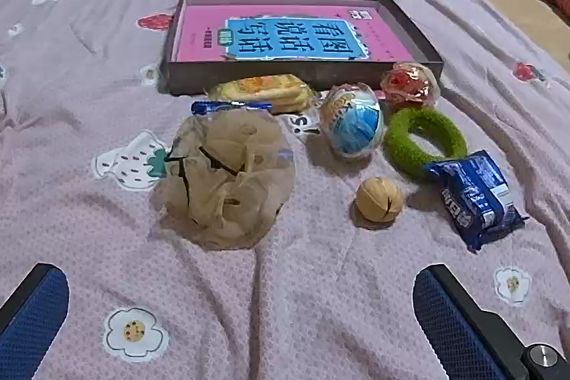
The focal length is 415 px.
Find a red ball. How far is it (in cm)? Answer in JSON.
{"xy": [409, 84], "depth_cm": 35.1}
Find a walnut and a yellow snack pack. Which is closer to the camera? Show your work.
Walnut: pixel (378, 200), depth ≈ 26.1 cm
Yellow snack pack: pixel (262, 93), depth ≈ 37.6 cm
Comparison: 26.1 < 37.6
Closer: walnut
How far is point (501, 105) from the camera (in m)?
0.390
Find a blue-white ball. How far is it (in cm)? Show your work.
Pixel: (352, 121)
Endpoints: (326, 136), (380, 104)
Size in the image = √((380 − 326)² + (136 − 104)²) = 63 px
Physical size ≈ 4.9 cm
Depth = focal length × physical size / size in the image = 415 × 4.9 / 63 = 32.3 cm
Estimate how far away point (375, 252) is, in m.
0.248
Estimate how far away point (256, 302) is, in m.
0.225
